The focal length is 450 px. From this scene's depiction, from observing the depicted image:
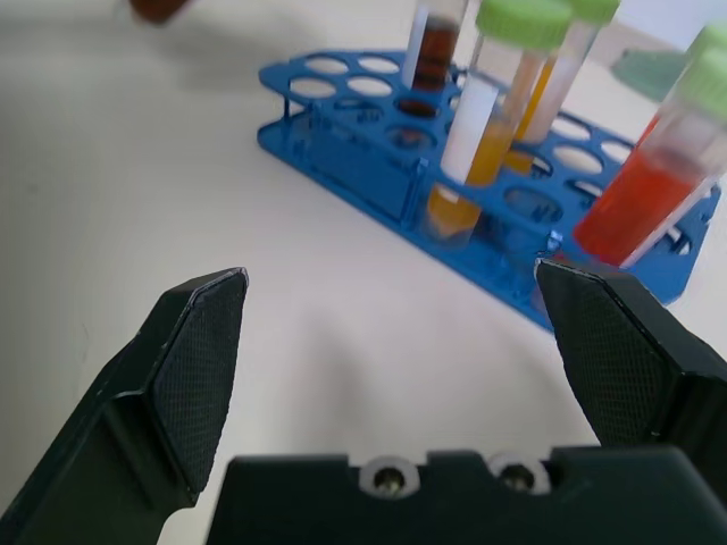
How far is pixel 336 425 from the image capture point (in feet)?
0.534

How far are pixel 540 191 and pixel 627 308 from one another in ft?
0.505

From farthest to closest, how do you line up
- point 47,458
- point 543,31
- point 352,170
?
point 352,170, point 543,31, point 47,458

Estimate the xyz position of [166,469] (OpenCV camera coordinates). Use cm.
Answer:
(-2.9, 3.0, 6.7)

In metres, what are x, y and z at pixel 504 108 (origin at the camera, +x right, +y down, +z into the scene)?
(0.058, -0.065, 0.179)

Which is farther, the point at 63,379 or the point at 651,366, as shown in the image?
the point at 63,379

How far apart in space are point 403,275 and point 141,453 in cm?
17.0

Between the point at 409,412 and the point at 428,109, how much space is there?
0.174 m

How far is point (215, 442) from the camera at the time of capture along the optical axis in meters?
0.081

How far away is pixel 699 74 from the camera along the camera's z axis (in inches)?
5.48

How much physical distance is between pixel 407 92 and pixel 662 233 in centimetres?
15.5

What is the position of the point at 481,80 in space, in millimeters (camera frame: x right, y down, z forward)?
(47, -75, 175)

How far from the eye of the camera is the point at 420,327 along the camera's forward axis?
201 mm

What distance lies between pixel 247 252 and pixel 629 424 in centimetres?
17.7

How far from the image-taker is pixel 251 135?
0.283 meters

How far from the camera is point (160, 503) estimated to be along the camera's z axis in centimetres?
6.7

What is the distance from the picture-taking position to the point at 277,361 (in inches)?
6.95

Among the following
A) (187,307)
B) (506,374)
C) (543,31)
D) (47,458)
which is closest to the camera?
(47,458)

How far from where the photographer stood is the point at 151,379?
0.061 meters

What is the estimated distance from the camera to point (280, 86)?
245mm

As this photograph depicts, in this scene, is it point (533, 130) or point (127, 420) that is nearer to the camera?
point (127, 420)

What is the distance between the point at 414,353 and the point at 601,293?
0.118 metres

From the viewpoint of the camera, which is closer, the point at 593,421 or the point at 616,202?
the point at 593,421
